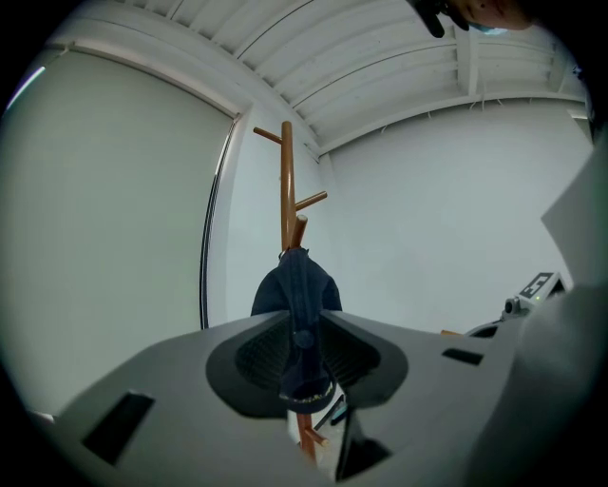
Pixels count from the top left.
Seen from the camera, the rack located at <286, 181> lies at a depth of 27.9 centimetres.
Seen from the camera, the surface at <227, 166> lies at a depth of 63.6 centimetres.
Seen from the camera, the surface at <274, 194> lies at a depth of 75.1 centimetres.
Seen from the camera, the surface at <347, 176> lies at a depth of 125.5 centimetres.
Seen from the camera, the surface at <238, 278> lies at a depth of 50.7 centimetres.
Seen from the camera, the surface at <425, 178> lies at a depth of 88.6 centimetres.
